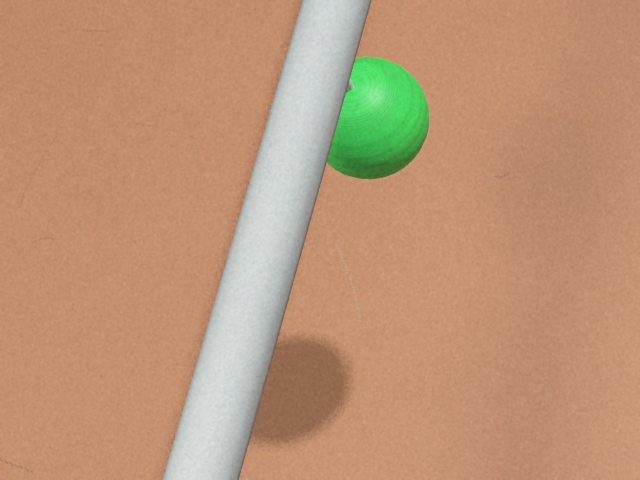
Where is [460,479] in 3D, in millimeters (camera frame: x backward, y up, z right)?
(-914, -86, 51)

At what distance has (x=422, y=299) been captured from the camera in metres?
0.956

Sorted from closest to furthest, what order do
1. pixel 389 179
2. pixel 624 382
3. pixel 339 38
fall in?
pixel 339 38 → pixel 624 382 → pixel 389 179

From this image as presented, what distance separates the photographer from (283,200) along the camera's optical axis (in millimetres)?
749

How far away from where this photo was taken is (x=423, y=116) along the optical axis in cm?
81.6

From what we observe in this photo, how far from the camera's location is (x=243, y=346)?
0.728 metres

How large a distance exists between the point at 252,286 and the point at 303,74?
7.3 cm

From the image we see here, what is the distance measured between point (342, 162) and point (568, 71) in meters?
0.200

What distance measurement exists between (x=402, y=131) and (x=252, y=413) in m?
0.127

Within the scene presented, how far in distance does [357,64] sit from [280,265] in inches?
3.94

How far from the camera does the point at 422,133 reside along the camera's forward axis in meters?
0.817

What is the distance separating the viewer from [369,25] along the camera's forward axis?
102.6 cm

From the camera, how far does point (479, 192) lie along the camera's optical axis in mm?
972

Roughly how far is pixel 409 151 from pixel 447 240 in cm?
15.4

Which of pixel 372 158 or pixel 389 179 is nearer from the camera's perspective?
pixel 372 158

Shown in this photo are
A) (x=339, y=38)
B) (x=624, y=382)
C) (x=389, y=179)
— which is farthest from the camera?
(x=389, y=179)

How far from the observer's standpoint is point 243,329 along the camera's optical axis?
28.74 inches

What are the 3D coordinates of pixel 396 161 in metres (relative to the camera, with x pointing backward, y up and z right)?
(-0.815, 0.025, 0.025)

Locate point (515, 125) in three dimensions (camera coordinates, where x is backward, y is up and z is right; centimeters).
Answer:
(-98.3, 4.4, 7.6)

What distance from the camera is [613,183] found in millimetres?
958

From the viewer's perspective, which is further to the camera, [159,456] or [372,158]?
[159,456]

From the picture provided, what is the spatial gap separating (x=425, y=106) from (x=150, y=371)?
206mm
